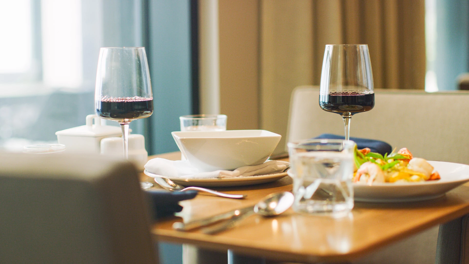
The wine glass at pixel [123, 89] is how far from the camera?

Approximately 115.7 centimeters.

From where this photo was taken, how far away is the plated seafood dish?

Approximately 107.0 centimeters.

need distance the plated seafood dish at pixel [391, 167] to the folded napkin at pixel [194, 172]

Approximately 32.1 centimeters.

